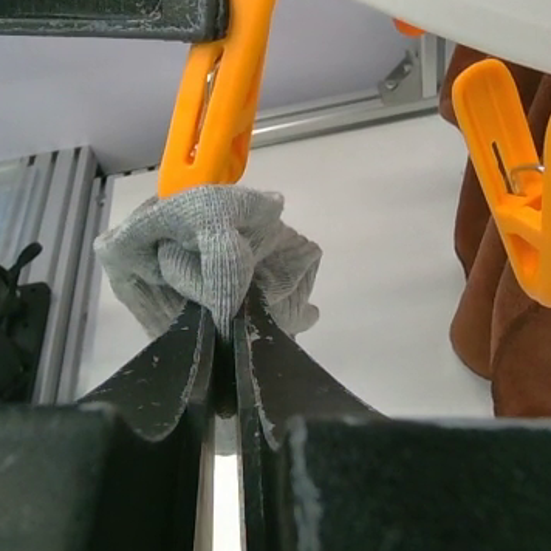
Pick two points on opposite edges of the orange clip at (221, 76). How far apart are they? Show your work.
Real size ≈ 1.7 cm
Opposite edges: (185, 68), (259, 86)
Size in the image = sqrt((259 - 185)^2 + (86 - 68)^2) = 76 px
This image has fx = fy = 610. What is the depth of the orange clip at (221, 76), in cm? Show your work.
Depth = focal length * real size / size in the image = 610 * 1.7 / 76 = 13.6 cm
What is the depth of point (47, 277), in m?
0.60
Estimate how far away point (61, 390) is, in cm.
52.1
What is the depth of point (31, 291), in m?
0.58
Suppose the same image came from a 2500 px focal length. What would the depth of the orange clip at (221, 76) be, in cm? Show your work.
Depth = focal length * real size / size in the image = 2500 * 1.7 / 76 = 55.9 cm
